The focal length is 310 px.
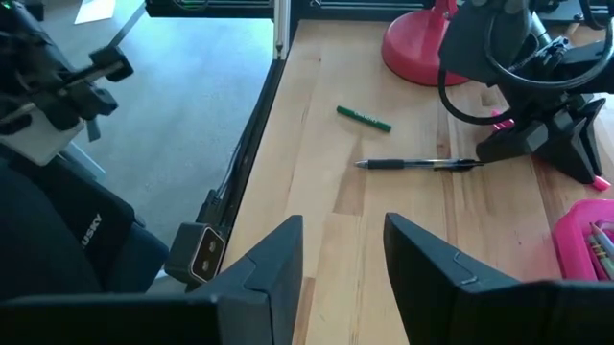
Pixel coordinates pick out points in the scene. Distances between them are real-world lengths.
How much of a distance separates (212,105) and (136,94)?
43.3cm

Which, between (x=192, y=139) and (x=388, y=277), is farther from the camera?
(x=192, y=139)

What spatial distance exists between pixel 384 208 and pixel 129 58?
1.939 metres

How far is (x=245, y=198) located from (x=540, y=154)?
324mm

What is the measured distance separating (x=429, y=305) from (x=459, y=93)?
396 millimetres

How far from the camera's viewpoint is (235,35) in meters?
1.797

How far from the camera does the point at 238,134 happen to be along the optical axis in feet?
4.578

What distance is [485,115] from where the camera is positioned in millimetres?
381

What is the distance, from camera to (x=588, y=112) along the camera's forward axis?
306mm

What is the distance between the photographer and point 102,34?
1894 mm

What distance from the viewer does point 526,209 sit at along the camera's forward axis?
312 mm

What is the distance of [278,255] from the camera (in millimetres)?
73

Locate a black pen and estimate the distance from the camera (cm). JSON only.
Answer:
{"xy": [418, 164], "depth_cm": 34.4}

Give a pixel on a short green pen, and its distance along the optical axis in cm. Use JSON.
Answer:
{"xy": [365, 117], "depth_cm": 38.5}

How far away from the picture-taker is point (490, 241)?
0.297m

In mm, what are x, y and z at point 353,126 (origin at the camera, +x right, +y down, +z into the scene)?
(51, -60, 385)

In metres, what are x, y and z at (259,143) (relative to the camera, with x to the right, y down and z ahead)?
(-0.065, -0.040, 0.383)

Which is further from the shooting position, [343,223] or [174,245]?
[343,223]
